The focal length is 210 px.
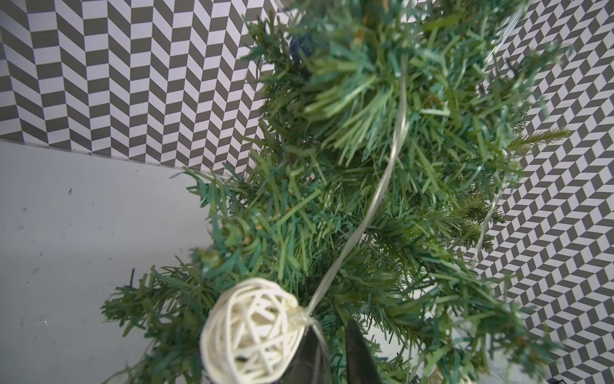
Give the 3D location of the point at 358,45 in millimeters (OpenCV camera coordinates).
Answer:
(16, -48, 73)

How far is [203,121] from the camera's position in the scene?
1.505 feet

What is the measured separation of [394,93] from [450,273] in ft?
0.276

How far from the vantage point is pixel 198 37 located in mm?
374

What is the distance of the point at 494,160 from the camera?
0.360 feet

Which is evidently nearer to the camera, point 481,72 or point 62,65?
point 481,72

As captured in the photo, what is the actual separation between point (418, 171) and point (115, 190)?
462mm

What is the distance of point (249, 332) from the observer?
0.068 metres

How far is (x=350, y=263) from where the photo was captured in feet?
0.432

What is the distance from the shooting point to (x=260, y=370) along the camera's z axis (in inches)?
2.60

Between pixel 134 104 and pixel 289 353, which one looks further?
pixel 134 104

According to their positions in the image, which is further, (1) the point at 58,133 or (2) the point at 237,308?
(1) the point at 58,133

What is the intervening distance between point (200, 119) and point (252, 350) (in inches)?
19.16

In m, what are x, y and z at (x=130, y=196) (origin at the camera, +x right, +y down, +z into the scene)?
(-0.313, 0.002, 0.369)

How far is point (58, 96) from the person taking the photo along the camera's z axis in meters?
0.340

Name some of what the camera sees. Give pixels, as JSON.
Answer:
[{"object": "string light", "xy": [370, 216]}, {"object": "white ball", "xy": [253, 329]}]

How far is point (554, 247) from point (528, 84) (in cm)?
72.3

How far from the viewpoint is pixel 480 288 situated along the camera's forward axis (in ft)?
0.324
